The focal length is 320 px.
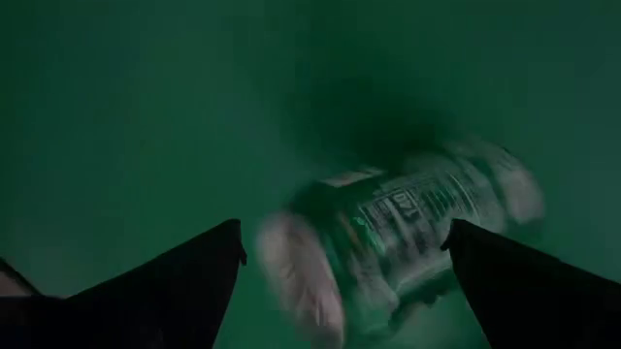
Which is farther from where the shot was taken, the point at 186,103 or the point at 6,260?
the point at 6,260

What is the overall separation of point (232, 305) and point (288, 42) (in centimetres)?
22.8

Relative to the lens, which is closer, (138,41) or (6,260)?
(138,41)

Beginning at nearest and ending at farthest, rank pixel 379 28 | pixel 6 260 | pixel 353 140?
pixel 379 28 < pixel 353 140 < pixel 6 260

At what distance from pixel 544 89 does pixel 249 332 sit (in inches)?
12.04

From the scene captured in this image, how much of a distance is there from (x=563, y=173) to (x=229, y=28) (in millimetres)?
238

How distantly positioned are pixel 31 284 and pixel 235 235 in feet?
0.976

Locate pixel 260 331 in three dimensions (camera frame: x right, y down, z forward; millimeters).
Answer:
(-51, 147, 300)

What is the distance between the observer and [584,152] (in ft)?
0.683

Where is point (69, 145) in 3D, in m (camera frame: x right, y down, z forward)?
(-0.166, -0.021, 0.213)

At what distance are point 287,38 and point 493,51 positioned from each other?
0.118 meters

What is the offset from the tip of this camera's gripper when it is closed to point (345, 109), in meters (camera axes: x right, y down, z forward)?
(0.010, -0.061, 0.088)

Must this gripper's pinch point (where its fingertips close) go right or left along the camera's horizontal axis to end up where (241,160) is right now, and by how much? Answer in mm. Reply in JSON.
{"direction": "left", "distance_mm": 60}

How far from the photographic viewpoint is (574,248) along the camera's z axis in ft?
0.810

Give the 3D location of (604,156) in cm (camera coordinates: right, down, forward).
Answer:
(19.5, -1.4, 20.9)

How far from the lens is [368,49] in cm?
18.1

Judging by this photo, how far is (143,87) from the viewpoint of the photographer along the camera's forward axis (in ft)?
0.635

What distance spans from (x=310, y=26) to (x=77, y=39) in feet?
0.444

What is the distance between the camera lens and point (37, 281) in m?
0.273

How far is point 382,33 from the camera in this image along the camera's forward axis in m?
0.176

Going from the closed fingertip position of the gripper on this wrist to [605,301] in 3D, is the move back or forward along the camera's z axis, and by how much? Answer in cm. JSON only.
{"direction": "back", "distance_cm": 5.3}

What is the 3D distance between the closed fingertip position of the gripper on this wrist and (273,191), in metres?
0.124

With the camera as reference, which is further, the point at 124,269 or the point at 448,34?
the point at 124,269

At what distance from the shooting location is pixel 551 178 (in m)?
0.218

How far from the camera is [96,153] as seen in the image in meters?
0.215

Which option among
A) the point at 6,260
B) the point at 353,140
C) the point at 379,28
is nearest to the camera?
the point at 379,28

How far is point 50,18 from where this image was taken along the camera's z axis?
177 mm
